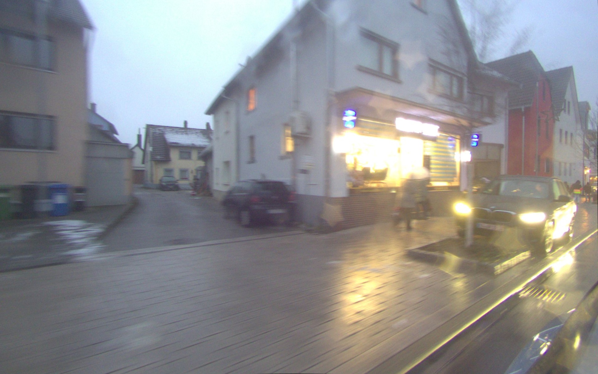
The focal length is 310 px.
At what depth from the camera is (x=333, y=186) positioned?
8.82 meters

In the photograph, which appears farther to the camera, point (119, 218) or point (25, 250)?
point (119, 218)

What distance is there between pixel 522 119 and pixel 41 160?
27162mm

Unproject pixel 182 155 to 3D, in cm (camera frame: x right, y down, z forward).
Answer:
(-1392, -332, 3841)

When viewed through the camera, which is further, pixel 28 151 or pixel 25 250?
pixel 28 151

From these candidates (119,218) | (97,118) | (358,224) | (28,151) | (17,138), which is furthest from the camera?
(97,118)

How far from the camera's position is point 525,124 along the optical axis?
2117 centimetres

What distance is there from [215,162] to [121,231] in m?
15.1

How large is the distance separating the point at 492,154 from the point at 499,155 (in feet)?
2.15

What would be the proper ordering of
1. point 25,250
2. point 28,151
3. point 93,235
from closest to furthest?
point 25,250 → point 93,235 → point 28,151

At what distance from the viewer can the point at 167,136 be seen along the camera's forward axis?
129 ft

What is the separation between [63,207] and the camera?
1053 cm

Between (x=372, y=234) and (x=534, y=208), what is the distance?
3.93 metres

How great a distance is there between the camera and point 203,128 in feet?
143

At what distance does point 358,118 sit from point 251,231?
15.2ft

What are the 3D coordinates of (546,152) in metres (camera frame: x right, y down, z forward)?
(19.22, -2.29, 23.63)

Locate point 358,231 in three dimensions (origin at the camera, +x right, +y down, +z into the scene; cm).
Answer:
(178, 129, 872)

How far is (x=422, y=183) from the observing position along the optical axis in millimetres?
10735

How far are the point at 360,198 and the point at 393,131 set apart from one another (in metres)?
2.85

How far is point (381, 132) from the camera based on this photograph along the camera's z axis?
33.7ft

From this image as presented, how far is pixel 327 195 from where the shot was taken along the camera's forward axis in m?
8.81

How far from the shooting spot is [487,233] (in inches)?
274

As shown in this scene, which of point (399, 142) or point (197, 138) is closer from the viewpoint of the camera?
point (399, 142)
